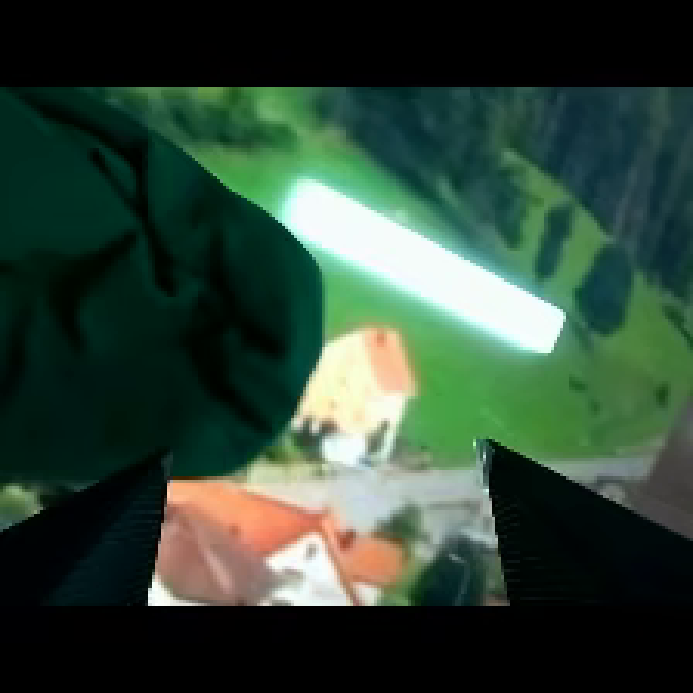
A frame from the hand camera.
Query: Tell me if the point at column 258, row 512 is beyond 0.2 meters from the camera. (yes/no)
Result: Yes.
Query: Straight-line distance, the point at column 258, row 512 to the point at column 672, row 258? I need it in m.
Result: 0.242 meters.
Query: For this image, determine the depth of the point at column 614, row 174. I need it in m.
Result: 0.359 meters.
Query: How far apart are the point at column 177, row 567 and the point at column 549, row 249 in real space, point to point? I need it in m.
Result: 0.223 meters.
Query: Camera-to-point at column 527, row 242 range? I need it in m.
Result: 0.349 meters.
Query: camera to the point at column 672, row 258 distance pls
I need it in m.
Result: 0.376 meters.
